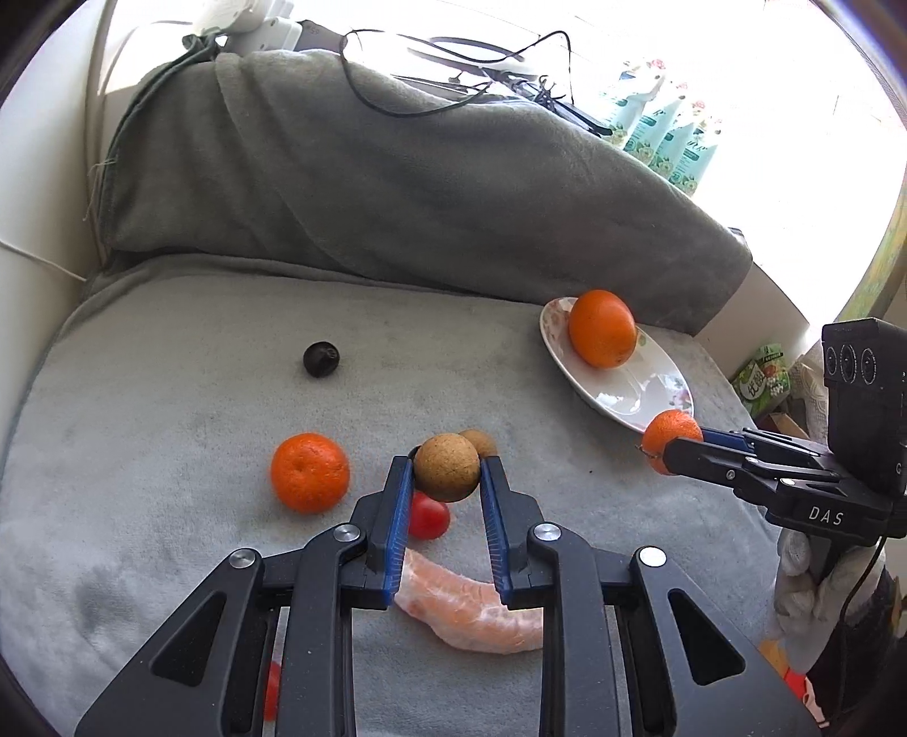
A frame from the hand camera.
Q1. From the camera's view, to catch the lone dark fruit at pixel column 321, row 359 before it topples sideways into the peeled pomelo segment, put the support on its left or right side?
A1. Right.

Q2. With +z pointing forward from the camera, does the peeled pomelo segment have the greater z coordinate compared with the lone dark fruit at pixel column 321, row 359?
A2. No.

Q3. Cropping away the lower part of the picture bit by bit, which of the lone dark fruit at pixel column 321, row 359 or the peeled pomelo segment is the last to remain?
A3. The lone dark fruit.

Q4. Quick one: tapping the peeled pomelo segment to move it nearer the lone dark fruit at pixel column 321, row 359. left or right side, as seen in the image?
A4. Right.

